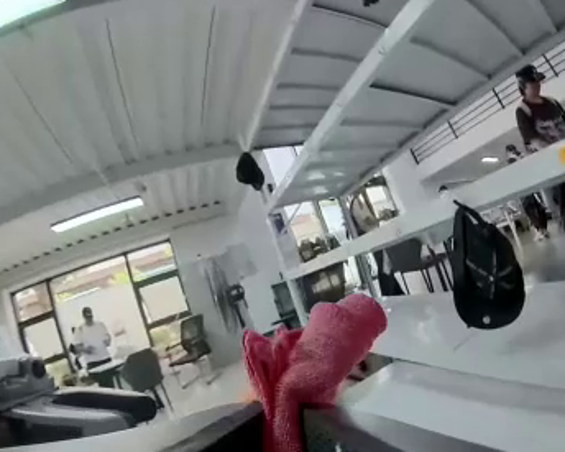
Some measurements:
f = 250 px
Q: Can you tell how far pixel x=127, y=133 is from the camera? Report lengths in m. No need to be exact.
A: Looks like 2.28 meters.
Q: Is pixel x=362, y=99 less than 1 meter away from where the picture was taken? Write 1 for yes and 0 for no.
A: 1
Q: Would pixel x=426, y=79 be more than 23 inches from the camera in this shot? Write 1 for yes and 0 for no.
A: 1
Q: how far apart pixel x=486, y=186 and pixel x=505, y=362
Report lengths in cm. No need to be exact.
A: Close to 39 centimeters.
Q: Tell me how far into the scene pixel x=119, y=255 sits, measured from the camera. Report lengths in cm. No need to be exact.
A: Its depth is about 388 centimeters.
